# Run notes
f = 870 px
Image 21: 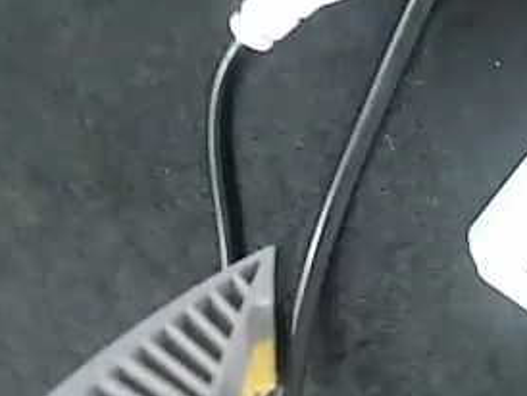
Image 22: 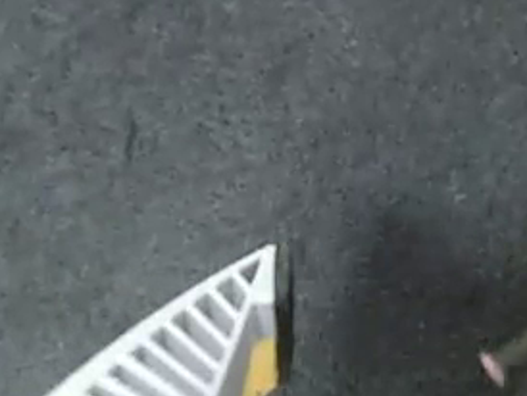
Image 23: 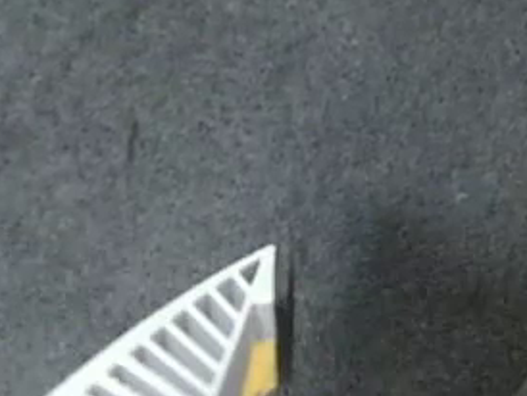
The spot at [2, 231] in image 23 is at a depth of 0.153 m.
